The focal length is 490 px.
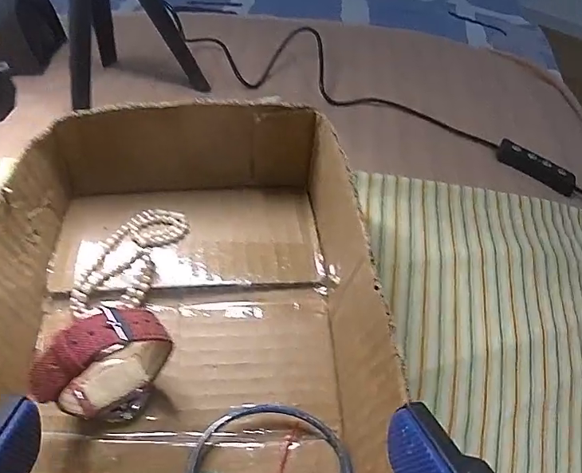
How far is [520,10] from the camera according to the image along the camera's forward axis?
25.37 inches

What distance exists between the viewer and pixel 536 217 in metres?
0.32

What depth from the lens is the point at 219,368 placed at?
0.765ft

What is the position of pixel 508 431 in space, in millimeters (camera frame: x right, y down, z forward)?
(115, 96, 221)

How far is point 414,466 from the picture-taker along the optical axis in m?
0.10

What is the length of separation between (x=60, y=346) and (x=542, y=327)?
255 mm

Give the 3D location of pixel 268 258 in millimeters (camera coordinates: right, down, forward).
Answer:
(-13, 13, 275)

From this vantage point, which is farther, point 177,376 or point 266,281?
point 266,281

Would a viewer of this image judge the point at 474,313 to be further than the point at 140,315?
Yes

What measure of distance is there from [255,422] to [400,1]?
580 mm

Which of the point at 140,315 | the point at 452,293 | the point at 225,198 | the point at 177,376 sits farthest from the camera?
the point at 225,198

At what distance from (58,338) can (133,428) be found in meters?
0.06

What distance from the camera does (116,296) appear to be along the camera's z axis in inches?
9.99

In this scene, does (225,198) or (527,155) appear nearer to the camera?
(225,198)

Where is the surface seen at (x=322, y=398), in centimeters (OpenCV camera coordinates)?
(1.7, 7.7, 22.7)

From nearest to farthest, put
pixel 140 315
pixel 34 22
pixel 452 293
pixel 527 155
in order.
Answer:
pixel 140 315 → pixel 452 293 → pixel 527 155 → pixel 34 22

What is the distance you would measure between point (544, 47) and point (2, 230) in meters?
0.64

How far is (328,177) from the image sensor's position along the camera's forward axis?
0.27 metres

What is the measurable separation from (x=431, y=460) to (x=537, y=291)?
22.1cm

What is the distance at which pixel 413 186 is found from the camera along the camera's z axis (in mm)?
331

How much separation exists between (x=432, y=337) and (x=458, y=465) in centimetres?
17.0

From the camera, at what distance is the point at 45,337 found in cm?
23.5

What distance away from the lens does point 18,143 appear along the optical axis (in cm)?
35.2
